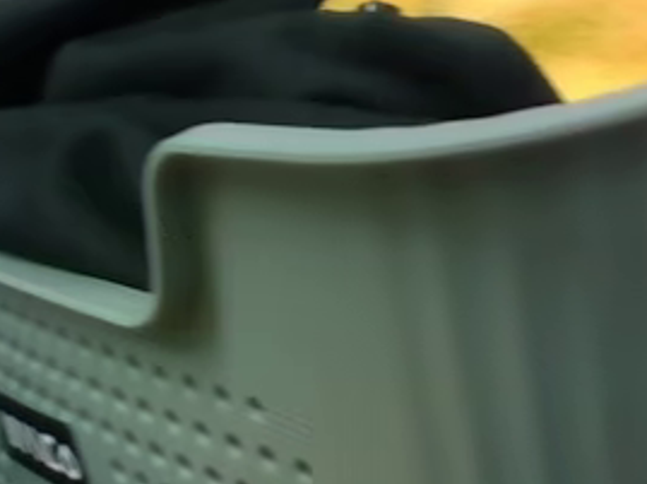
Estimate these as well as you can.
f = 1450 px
### Are the camera and the surface at (1,157) separated by more than 60cm? Answer yes or no.
No.

### Can the camera see the box wall right now? Answer yes or no.
Yes.

